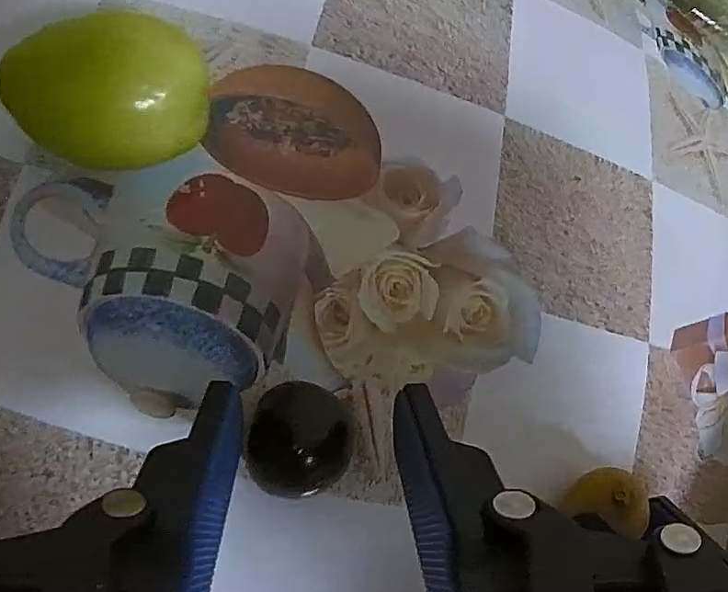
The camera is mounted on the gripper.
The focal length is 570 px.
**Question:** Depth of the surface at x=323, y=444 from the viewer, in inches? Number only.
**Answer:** 4.6

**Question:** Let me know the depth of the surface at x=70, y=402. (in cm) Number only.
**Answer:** 12.3

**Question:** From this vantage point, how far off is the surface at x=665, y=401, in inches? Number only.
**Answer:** 7.0

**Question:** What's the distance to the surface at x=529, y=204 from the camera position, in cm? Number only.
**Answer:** 17.4

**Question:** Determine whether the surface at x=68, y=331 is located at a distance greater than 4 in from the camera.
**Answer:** yes

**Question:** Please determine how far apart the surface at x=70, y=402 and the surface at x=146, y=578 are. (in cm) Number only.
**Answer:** 7.4

